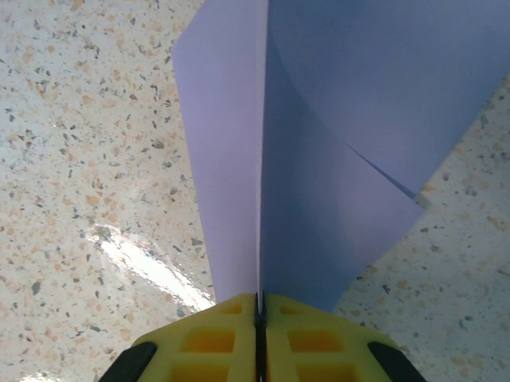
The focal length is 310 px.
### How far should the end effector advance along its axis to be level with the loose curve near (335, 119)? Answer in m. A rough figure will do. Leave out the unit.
0.04

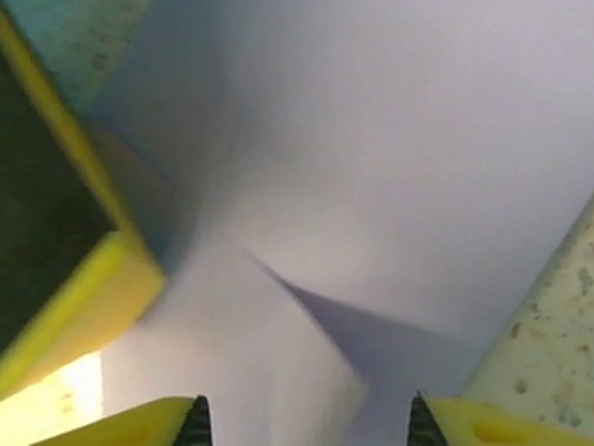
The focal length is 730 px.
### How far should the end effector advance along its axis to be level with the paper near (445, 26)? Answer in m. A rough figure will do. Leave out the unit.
0.07

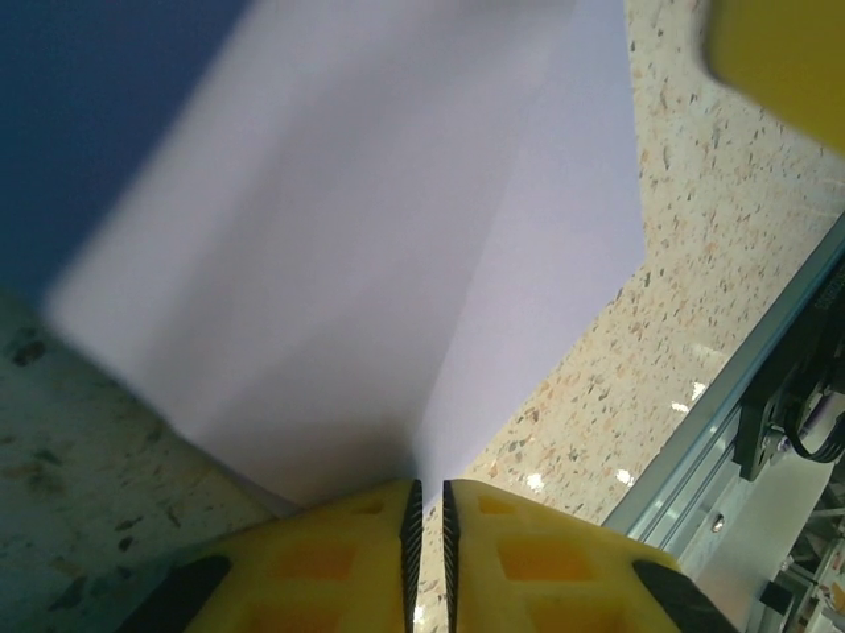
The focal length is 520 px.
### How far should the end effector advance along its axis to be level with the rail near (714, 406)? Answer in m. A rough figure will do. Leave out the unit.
0.11

